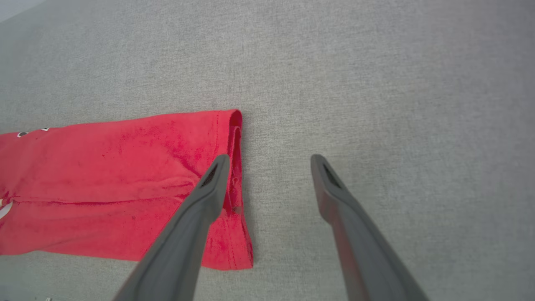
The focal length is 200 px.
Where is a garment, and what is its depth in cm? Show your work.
Position in the image: (99, 179)
Edges: (118, 121), (126, 259)
Span in the image = sqrt((126 - 118)^2 + (259 - 121)^2) = 138 px
Real span: about 13.9 cm
Depth = focal length * real span / span in the image = 200 * 13.9 / 138 = 20.1 cm
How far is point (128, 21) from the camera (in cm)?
25.6
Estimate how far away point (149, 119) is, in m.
0.20
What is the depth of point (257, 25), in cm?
20.9
